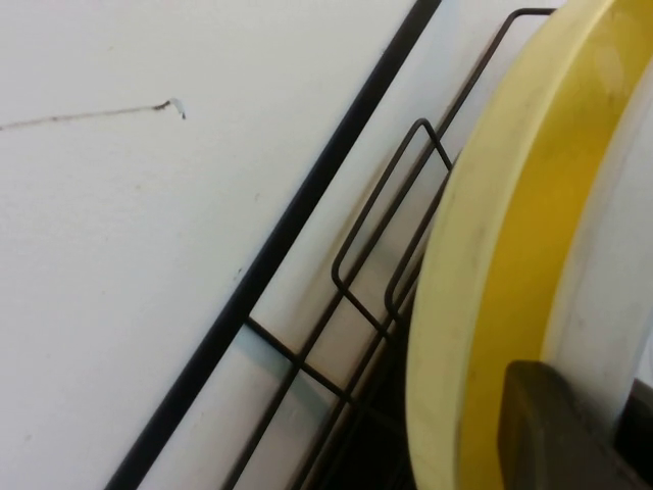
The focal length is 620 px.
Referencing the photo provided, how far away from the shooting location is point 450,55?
0.287m

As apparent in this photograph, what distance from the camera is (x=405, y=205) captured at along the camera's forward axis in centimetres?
29.2

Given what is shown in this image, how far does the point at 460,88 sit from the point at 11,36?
206 mm

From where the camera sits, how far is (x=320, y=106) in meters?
0.235

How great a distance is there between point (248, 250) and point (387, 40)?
10.3cm

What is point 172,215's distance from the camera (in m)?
0.201

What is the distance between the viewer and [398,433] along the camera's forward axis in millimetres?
286

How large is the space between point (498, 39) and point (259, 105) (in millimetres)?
151

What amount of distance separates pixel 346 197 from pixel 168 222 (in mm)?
85

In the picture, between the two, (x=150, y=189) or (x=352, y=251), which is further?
(x=352, y=251)

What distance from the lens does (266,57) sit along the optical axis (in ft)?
0.692

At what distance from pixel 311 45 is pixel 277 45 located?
1.7 centimetres

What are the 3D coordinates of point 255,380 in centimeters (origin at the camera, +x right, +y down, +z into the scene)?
(-2.9, 5.1, 24.7)

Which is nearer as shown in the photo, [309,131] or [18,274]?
[18,274]

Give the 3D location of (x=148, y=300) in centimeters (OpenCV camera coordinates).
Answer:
(-5.8, 1.6, 20.1)

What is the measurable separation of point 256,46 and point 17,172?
86mm

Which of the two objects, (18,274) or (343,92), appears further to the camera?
(343,92)

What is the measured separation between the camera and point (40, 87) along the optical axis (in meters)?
0.161

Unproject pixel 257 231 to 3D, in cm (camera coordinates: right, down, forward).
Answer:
(-2.6, -0.7, 22.8)

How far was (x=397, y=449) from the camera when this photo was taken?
0.934 ft

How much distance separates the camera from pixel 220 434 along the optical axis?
0.790 ft
